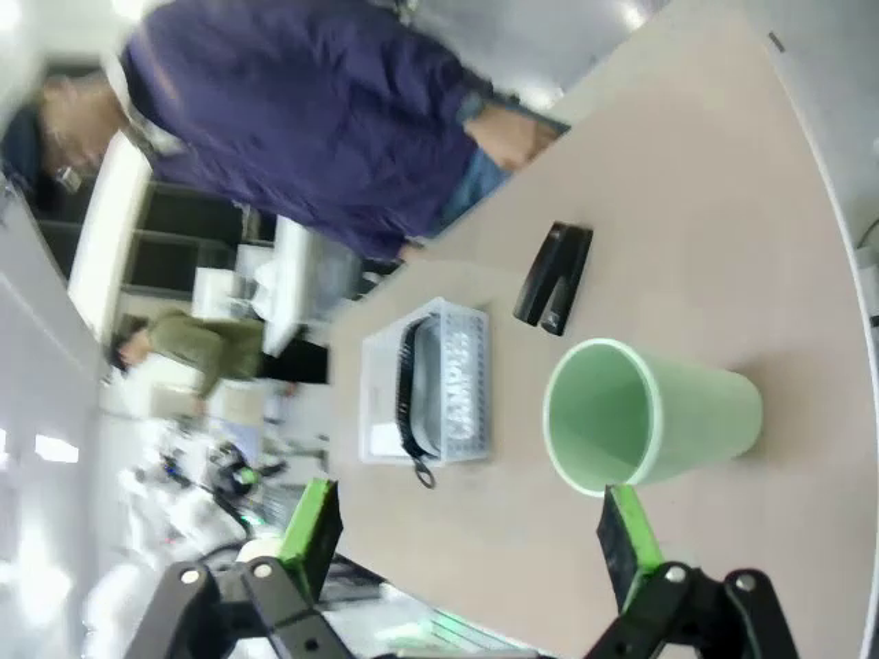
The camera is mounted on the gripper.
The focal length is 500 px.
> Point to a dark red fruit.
The camera can't see the dark red fruit from here.
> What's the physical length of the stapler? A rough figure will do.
I'd guess 110 mm.
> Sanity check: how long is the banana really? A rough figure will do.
I can't spot any banana.
